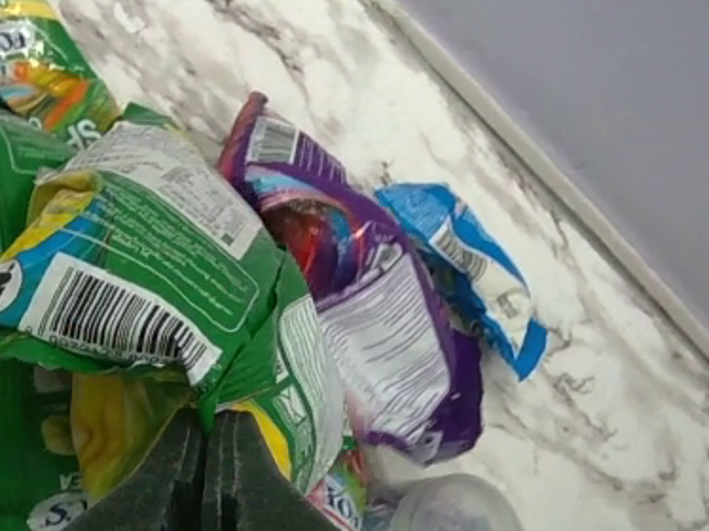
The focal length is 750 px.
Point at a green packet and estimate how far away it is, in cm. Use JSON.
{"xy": [143, 275], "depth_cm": 14.8}
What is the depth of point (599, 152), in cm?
45.8
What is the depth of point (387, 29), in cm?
41.7
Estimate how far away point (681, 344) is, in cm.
47.6
